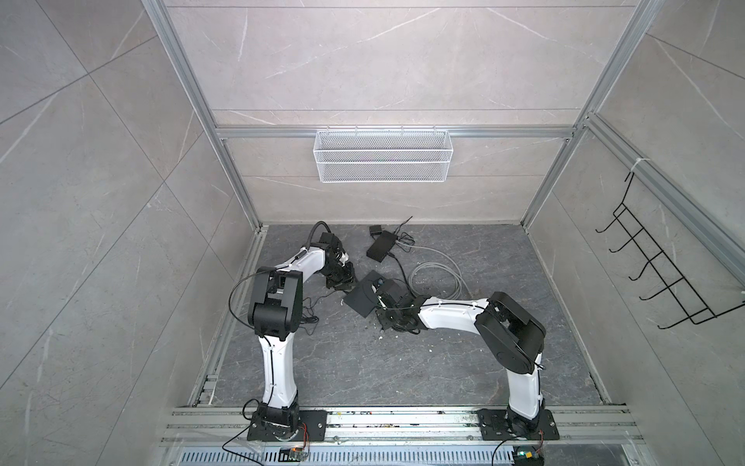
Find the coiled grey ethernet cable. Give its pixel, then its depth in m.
(458, 276), 1.044 m
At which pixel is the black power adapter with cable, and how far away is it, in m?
(375, 230), 1.200 m
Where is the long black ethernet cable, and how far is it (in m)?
(388, 252), 1.122 m
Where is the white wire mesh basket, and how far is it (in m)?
(336, 161), 0.959 m
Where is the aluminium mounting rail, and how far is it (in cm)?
(185, 426), 75.7 cm
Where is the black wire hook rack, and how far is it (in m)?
(697, 311), 0.592 m
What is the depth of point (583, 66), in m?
0.811
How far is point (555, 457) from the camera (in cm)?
70.8
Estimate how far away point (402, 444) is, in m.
0.726
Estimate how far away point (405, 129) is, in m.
0.920
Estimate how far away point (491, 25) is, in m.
0.731
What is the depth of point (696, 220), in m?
0.582
